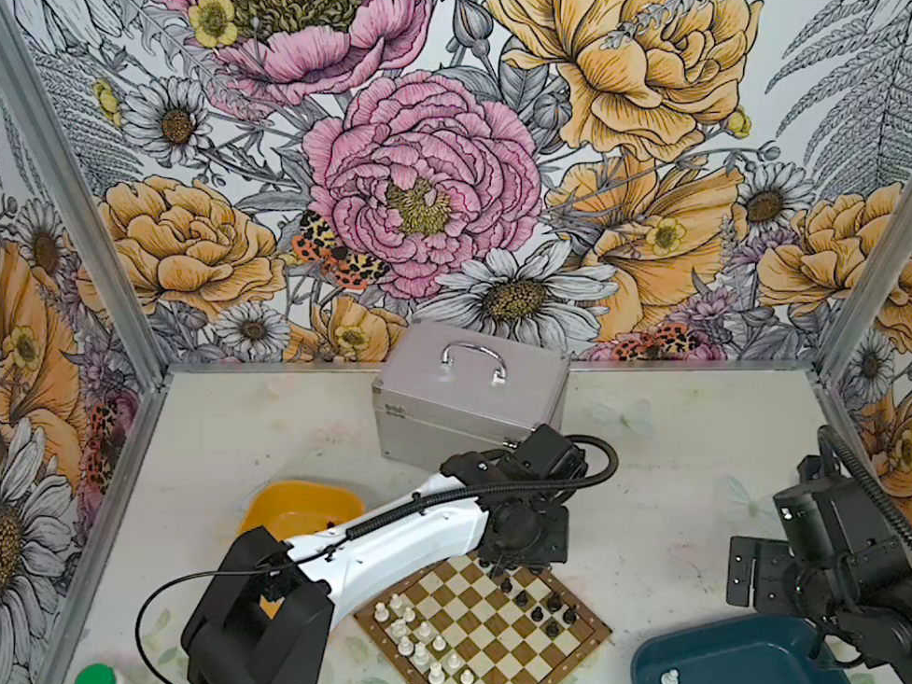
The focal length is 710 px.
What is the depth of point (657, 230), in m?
1.09
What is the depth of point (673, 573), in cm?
99.1
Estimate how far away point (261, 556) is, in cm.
50.8
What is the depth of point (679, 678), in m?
0.87
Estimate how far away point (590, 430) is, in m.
1.16
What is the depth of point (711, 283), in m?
1.16
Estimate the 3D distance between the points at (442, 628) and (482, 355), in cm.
37.5
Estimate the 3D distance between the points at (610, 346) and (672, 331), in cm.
11.0
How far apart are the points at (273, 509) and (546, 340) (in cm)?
55.5
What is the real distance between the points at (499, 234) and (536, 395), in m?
0.28
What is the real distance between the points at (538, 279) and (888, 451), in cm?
62.4
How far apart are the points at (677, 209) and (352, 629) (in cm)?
76.5
